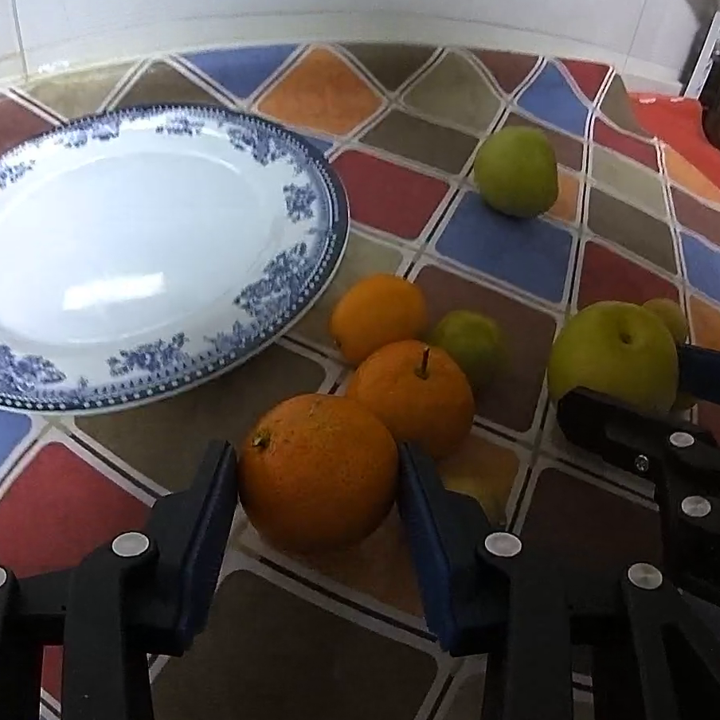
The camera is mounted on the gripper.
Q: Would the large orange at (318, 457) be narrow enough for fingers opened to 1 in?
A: No
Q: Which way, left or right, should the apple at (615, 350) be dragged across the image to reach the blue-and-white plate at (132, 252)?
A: Left
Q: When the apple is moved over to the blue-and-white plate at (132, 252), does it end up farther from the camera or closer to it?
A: Farther
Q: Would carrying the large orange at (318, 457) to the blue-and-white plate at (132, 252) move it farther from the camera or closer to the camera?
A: Farther
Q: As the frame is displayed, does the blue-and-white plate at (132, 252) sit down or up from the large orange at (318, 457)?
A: Up
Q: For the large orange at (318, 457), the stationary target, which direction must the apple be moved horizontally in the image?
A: Left
